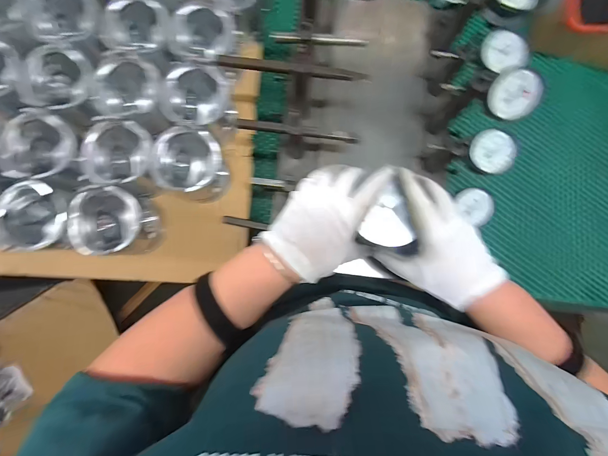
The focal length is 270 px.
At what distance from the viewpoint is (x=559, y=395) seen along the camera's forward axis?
163 mm

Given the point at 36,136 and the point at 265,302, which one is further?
the point at 36,136

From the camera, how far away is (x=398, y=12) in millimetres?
441

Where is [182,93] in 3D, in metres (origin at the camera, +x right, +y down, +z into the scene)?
(-0.161, -0.179, 0.362)

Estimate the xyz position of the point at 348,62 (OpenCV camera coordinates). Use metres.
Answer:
(0.068, -0.254, 0.419)

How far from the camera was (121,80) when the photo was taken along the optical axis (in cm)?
37.1

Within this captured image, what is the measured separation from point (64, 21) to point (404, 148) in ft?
1.661

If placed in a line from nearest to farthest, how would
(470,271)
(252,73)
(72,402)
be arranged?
1. (72,402)
2. (470,271)
3. (252,73)

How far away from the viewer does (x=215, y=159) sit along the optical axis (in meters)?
0.345

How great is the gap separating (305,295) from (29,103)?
0.429m

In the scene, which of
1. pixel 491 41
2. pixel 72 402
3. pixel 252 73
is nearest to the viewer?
pixel 72 402

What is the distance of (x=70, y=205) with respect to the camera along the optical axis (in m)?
0.335

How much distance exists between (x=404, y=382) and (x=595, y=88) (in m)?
0.873

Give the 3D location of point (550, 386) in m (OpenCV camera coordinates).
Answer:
(0.152, 0.098, 0.168)

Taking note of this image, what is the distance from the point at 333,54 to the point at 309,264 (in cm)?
33.8

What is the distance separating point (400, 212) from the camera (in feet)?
0.990

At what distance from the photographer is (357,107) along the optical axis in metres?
0.421

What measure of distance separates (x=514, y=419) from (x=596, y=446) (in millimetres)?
35

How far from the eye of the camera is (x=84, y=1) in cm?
35.9

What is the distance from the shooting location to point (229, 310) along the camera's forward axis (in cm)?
26.2

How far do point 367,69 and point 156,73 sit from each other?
0.297 meters

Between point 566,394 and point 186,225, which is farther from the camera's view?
point 186,225

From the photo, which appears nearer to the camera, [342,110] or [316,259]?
[316,259]
